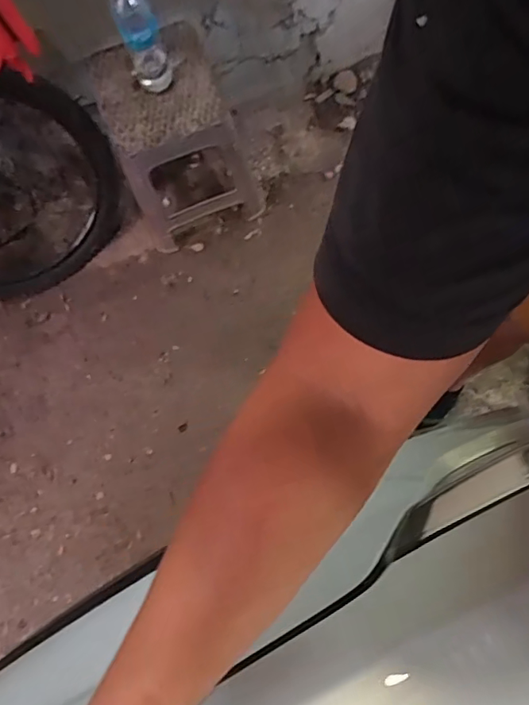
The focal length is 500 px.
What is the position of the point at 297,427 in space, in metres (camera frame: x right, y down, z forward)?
(0.017, 0.038, 0.247)

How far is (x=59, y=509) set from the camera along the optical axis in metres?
1.400

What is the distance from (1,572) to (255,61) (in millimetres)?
1629

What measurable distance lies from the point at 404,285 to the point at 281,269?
1367 mm

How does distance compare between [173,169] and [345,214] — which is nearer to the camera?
[345,214]

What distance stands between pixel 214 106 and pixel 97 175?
0.426m

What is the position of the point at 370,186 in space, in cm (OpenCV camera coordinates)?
(4.4, -6.7, 20.7)

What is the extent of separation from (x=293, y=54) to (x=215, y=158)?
0.381 meters

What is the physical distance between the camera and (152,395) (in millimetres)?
1483

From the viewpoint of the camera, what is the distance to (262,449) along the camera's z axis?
0.803 ft

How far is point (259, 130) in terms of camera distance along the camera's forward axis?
5.410 feet

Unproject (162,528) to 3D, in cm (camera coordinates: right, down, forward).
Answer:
(-27.5, 48.1, 134.9)

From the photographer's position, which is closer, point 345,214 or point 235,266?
point 345,214

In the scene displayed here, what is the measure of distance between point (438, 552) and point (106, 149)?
136.3 cm

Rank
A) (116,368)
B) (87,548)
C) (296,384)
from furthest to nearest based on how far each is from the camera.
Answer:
(116,368), (87,548), (296,384)

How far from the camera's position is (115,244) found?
163.1 cm

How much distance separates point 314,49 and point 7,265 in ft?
3.717

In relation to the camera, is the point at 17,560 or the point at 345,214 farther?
the point at 17,560

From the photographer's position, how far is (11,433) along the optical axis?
1.492m

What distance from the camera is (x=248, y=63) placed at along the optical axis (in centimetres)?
155.9

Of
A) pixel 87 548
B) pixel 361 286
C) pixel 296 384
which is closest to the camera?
pixel 361 286

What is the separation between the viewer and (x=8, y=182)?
52.36 inches

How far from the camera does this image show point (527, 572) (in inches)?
12.33
